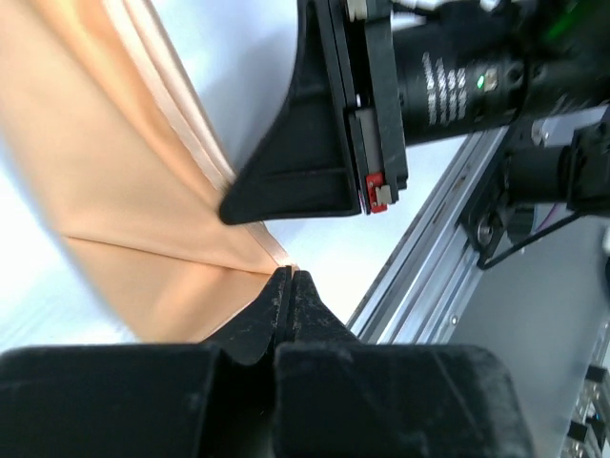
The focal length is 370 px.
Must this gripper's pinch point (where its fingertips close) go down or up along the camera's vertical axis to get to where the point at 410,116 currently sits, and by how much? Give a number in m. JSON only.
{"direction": "up", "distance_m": 0.069}

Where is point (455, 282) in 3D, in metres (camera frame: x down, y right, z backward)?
(0.050, 0.152, -0.383)

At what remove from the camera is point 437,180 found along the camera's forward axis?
35.5 centimetres

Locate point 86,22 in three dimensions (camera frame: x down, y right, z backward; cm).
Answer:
(-9.7, -10.1, -16.9)

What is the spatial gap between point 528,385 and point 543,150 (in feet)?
1.079

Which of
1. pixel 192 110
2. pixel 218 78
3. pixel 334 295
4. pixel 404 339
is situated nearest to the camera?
pixel 192 110

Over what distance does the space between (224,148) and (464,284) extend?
299mm

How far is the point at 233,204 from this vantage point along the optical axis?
0.206m

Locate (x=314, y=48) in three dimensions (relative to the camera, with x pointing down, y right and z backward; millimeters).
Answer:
(-81, 3, -161)

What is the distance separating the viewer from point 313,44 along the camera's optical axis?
160 millimetres

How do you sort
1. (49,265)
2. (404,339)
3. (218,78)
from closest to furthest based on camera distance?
(49,265) → (218,78) → (404,339)

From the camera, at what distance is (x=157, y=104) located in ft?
0.611

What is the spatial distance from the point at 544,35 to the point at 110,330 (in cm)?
22.9

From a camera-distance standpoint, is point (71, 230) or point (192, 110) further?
point (192, 110)

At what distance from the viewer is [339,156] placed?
0.595ft

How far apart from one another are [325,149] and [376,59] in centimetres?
4.9

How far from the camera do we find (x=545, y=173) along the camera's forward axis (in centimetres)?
37.6

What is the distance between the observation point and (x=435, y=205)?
358mm

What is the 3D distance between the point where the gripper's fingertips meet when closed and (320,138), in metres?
0.071

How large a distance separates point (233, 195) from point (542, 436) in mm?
620

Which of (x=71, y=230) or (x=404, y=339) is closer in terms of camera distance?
(x=71, y=230)

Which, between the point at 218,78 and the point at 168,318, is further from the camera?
the point at 218,78

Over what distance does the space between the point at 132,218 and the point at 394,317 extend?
232 mm

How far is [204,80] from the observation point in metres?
0.210

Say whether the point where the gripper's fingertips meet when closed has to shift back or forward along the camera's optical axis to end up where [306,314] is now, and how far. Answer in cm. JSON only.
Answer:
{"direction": "back", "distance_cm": 5.5}

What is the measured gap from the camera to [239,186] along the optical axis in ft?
0.660

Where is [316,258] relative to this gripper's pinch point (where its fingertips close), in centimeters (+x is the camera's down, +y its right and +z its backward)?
(0.1, 1.2, -11.9)
